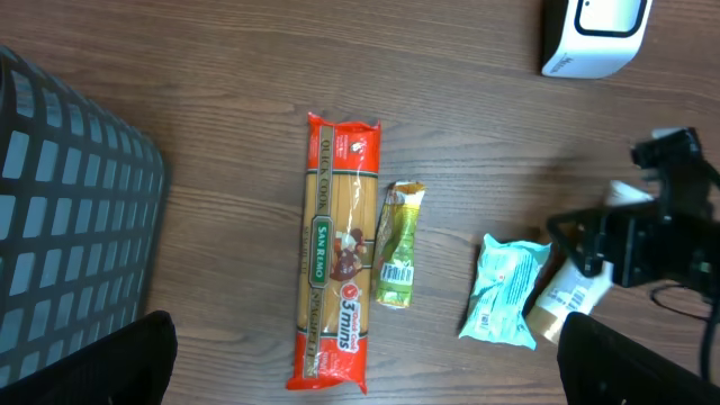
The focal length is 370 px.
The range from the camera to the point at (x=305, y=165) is 44.4 cm.
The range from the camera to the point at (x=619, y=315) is 44.4 cm.
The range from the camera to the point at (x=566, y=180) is 45.0 cm.
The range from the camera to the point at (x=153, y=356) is 8.9 cm.
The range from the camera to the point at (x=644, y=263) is 30.4 cm.
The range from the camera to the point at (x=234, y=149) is 44.4 cm.
